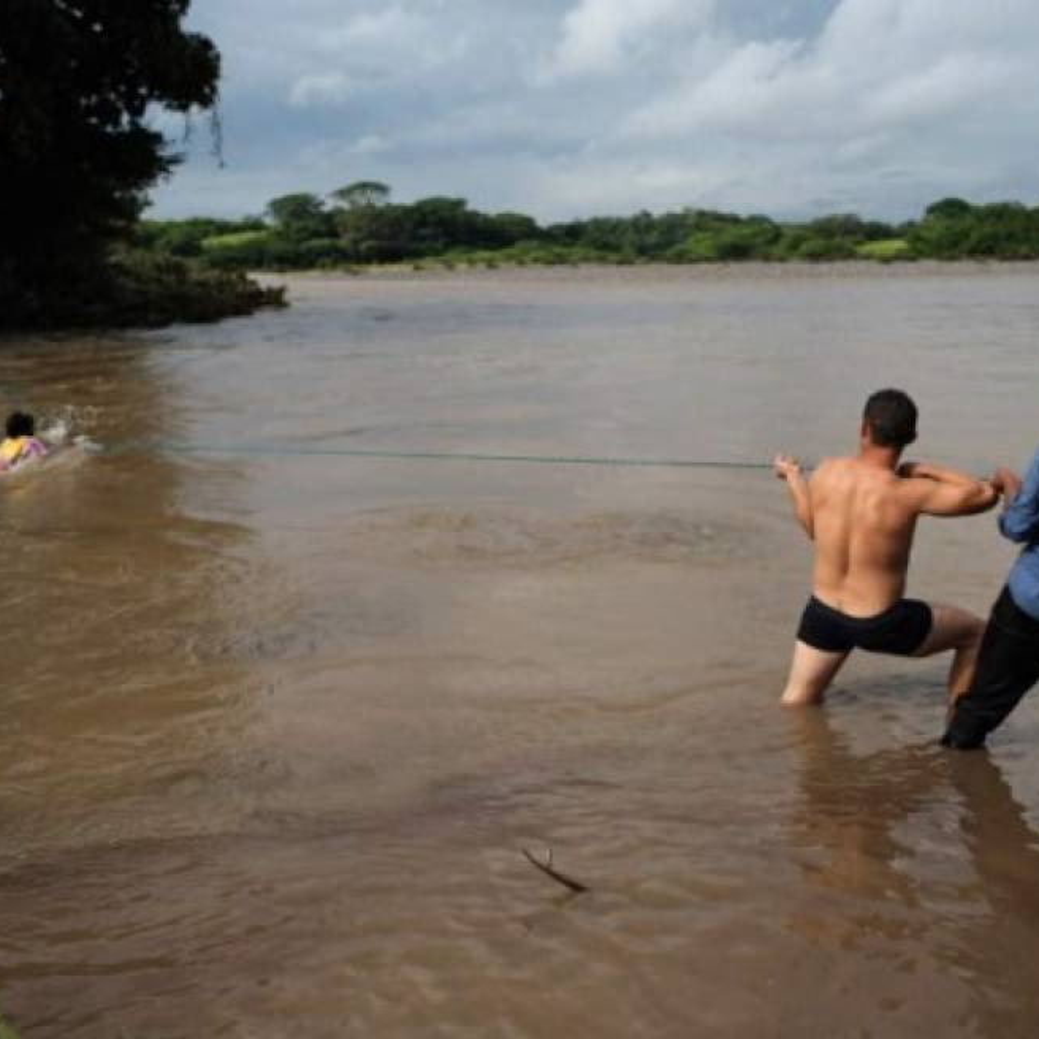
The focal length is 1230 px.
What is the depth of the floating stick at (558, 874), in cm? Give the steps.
Opposite edges: (525, 847), (580, 894)
Physical size ≈ 21.6 cm
Size in pixels = √((580 − 525)² + (894 − 847)²) = 72 px
Distance from the camera = focal length × physical size ÷ size in pixels = 1230 × 21.6 ÷ 72 = 369.0 cm
